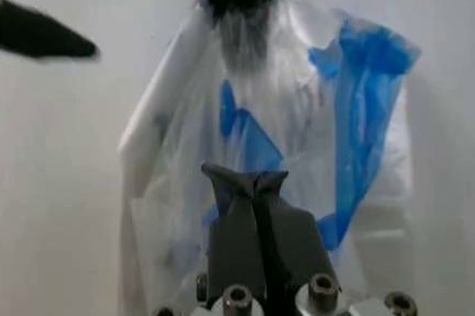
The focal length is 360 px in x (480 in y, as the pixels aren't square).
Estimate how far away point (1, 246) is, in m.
0.572
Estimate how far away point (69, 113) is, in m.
0.506
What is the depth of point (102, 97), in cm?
48.5
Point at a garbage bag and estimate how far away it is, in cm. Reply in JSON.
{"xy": [271, 81], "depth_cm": 37.5}
